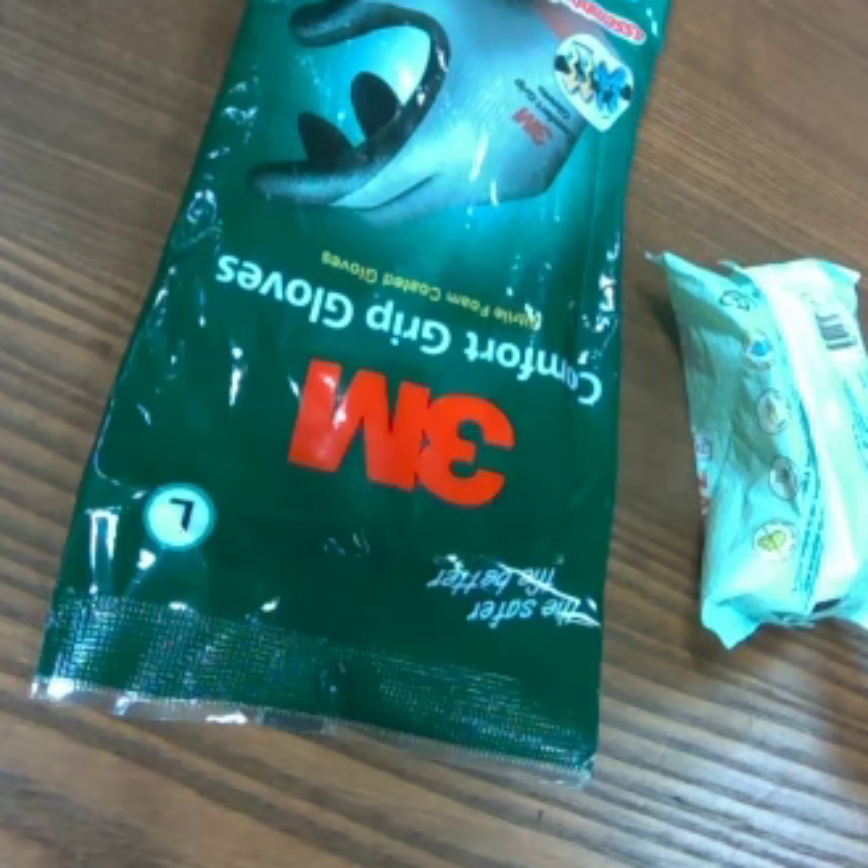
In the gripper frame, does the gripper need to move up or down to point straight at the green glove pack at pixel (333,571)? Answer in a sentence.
In the gripper's frame, the vertical direction toward the green glove pack at pixel (333,571) is down.

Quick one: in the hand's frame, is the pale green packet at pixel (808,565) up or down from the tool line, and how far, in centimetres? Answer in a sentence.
The gripper's vertical error to the pale green packet at pixel (808,565), expressed in its own frame, is 7.9 cm down.

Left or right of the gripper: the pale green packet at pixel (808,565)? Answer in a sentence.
It's right for the pale green packet at pixel (808,565).

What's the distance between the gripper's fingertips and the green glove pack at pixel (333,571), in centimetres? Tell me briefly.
Something like 11.9 cm.

